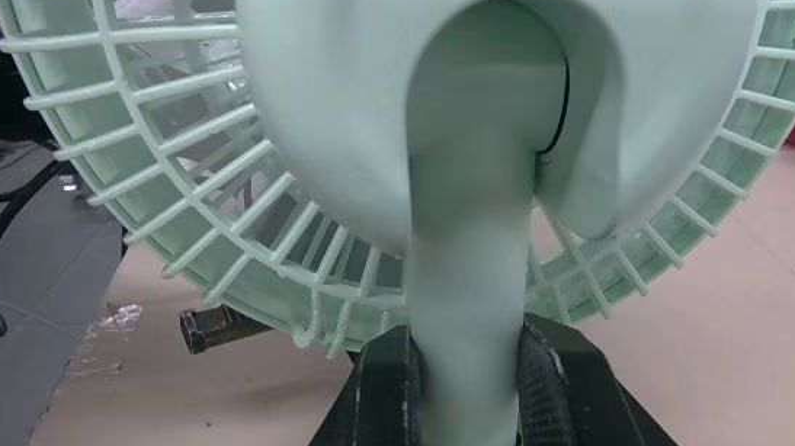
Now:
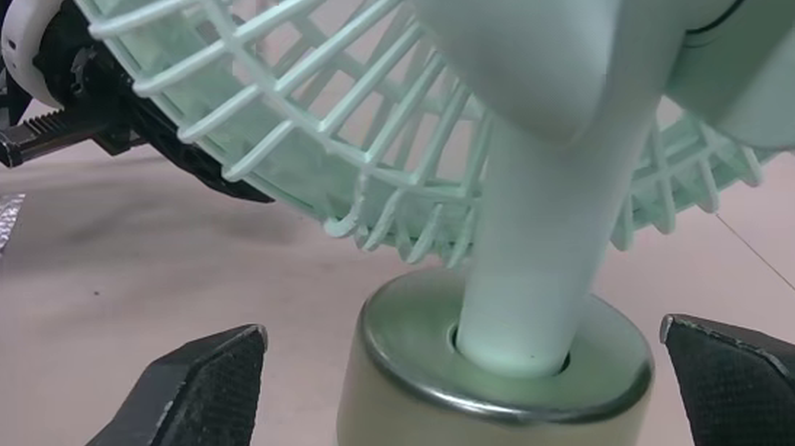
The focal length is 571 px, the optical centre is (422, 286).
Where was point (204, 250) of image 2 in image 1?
[313, 372]
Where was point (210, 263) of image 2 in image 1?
[319, 388]
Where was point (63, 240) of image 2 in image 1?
[175, 354]
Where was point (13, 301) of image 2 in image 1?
[127, 424]
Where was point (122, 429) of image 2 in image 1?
on the gripper
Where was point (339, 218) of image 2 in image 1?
moved
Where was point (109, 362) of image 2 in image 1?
out of view
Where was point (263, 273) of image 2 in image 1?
hidden
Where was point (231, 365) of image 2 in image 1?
on the gripper
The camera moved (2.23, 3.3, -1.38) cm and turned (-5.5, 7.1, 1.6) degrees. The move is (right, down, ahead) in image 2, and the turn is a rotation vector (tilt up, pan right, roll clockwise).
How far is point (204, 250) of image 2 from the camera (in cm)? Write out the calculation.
In image 1: (313, 372)
Lens distortion: small
Corrected for the turn = (313, 372) rotated by (5.5, -7.1, -1.6) degrees = (241, 322)
Disparity in y = 322 - 250 = 72 px
Pixels from centre = 322 - 286 = 36 px
Depth = (focal length * move down - pixels from centre * move ahead) / disparity = (571 * 3.3 - 36 * (-1.38)) / 72 = (1884.3 - (-49.68)) / 72 = 1933.98 / 72 = 26.9 cm
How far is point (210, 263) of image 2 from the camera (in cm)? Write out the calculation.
In image 1: (319, 388)
Lens distortion: small
Corrected for the turn = (319, 388) rotated by (5.5, -7.1, -1.6) degrees = (248, 338)
Disparity in y = 338 - 263 = 75 px
Pixels from centre = 338 - 286 = 52 px
Depth = (focal length * move down - pixels from centre * move ahead) / disparity = (571 * 3.3 - 52 * (-1.38)) / 75 = (1884.3 - (-71.76)) / 75 = 1956.06 / 75 = 26.1 cm
